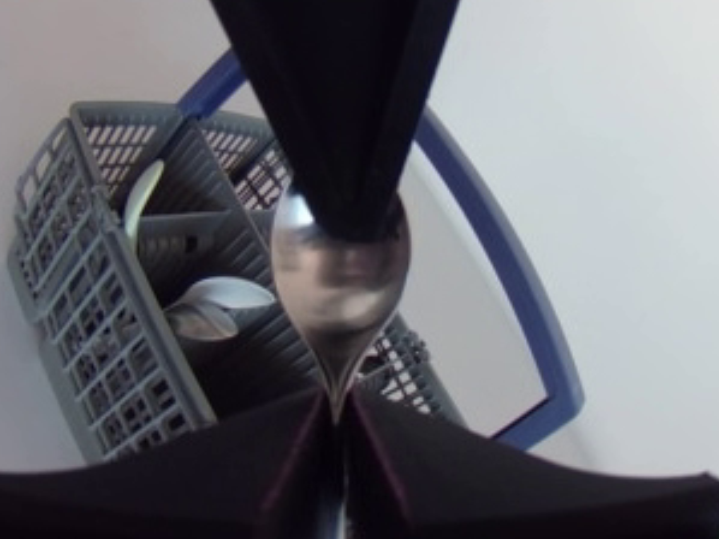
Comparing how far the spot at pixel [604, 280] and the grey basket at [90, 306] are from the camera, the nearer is the grey basket at [90, 306].
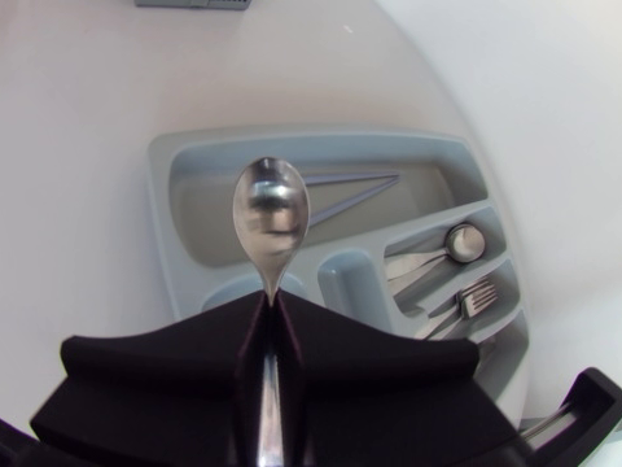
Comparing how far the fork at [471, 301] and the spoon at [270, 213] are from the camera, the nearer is the spoon.
